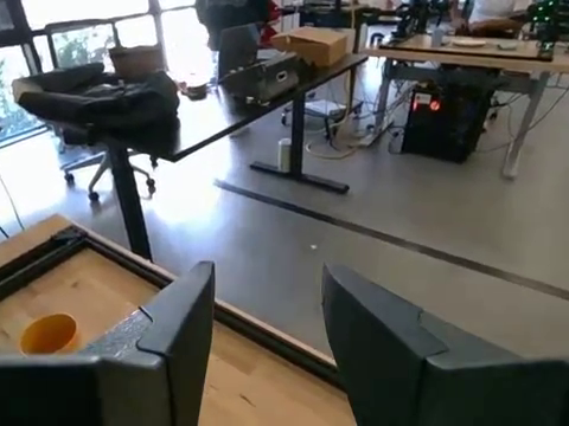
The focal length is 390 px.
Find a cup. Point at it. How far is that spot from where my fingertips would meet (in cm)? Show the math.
Where the fingertips would meet: at (274, 278), depth ≈ 10.9 cm
Cup: at (51, 333), depth ≈ 56.1 cm
Forward = object depth - fingertip depth = 56.1 - 10.9 = 45.2 cm
Right of the fingertips ≈ -28.3 cm
Down from the fingertips ≈ 15.8 cm
Total distance = sqrt(forward^2 + right^2 + down^2) = sqrt(45.2^2 + (-28.3)^2 + 15.8^2) = 55.6 cm
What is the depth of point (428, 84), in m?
2.795
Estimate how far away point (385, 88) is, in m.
3.133
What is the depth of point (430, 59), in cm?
250.3
